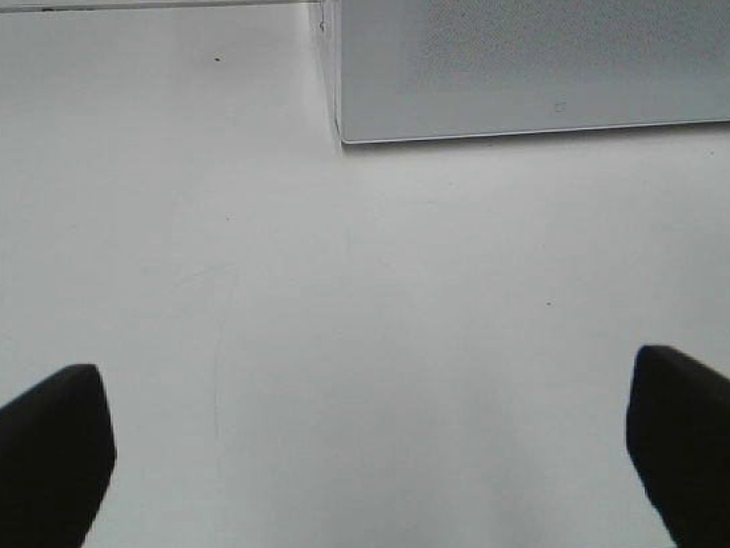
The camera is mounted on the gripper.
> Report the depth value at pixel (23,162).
535 millimeters.
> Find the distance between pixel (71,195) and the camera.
511 millimeters.
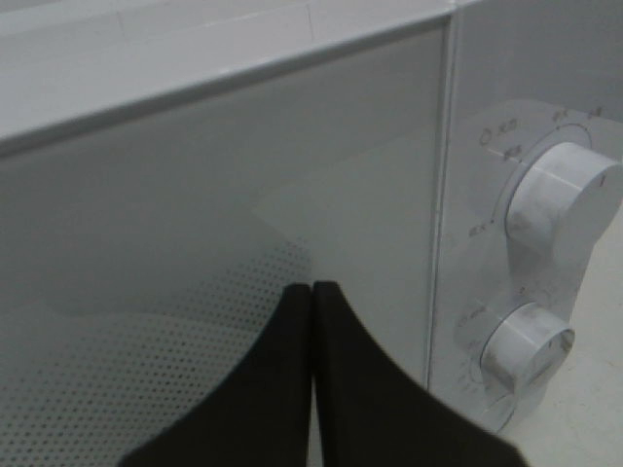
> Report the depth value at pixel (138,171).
86 millimeters.
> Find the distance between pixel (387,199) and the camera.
122 millimeters.
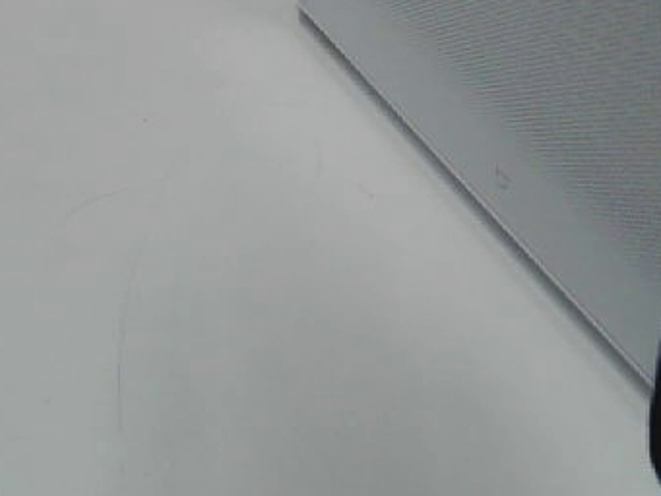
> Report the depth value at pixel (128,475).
370 millimeters.
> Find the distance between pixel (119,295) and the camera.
420 millimeters.
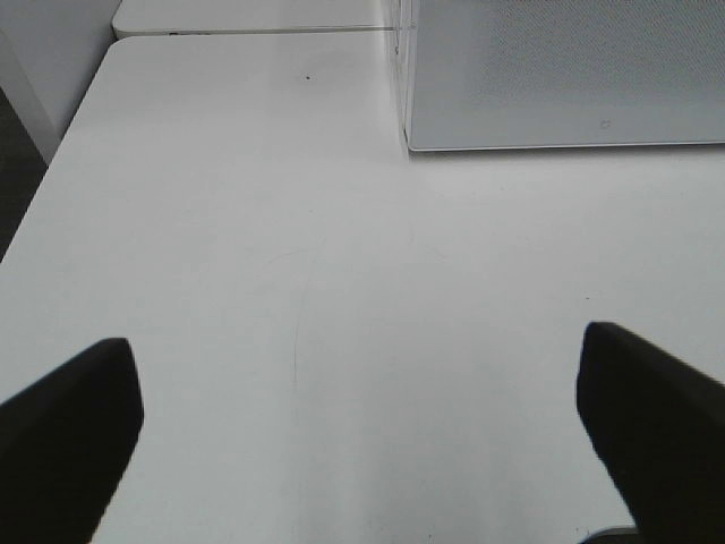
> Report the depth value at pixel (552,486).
344 millimeters.
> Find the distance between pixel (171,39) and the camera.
712 millimeters.
